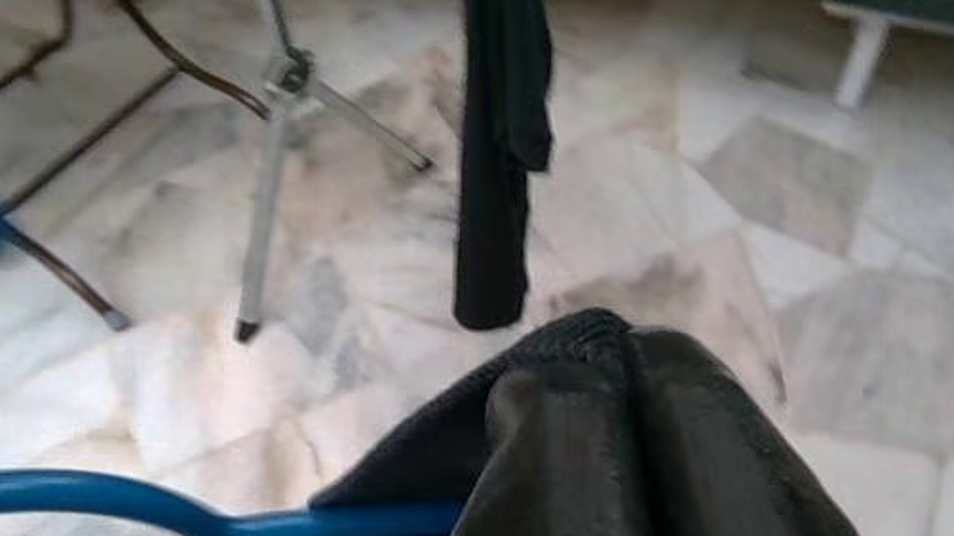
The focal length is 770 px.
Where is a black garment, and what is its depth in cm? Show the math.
Location: (502, 130)
Endpoints: (460, 132), (551, 135)
Size in the image = sqrt((551 - 460)**2 + (135 - 132)**2) = 91 px
Physical size ~ 7.9 cm
Depth = focal length * physical size / size in the image = 770 * 7.9 / 91 = 66.8 cm
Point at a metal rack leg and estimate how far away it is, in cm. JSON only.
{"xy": [272, 164], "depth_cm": 99.7}
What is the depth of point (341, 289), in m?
1.144
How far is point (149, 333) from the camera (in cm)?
111.2
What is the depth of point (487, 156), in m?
0.678
